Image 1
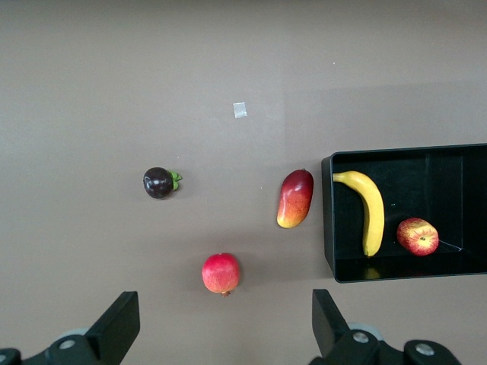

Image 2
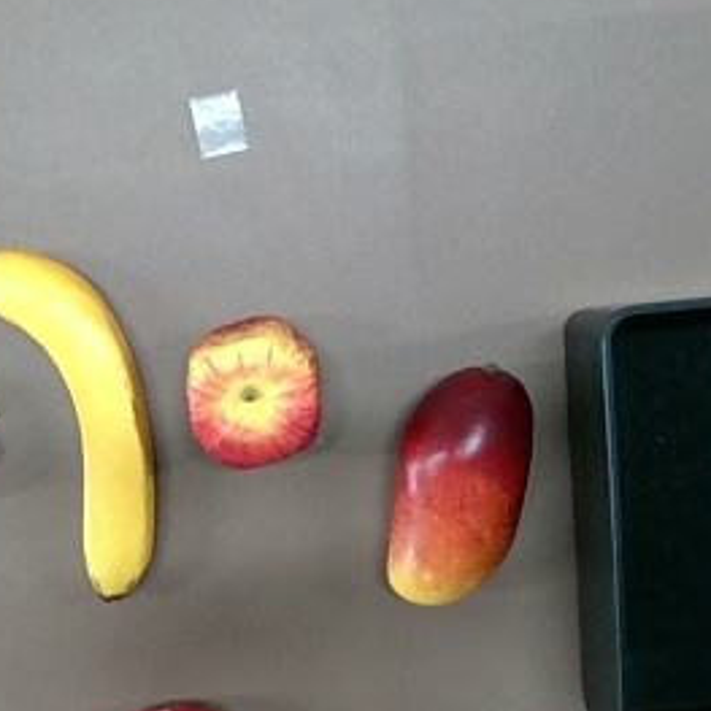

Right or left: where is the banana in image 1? Right.
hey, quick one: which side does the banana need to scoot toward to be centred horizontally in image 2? Right.
